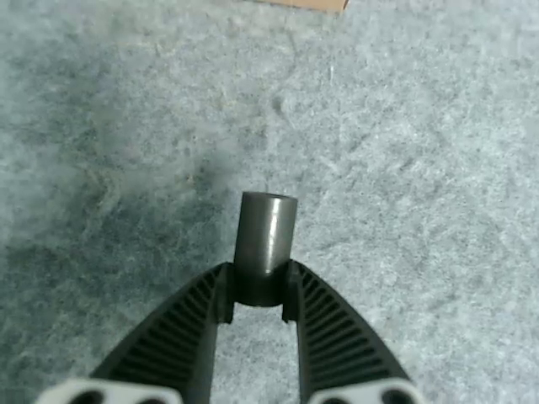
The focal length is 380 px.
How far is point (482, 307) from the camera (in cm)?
17.7
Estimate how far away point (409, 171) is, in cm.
19.4
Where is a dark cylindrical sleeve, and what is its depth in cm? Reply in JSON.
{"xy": [269, 226], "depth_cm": 12.1}
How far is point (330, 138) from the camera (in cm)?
19.2
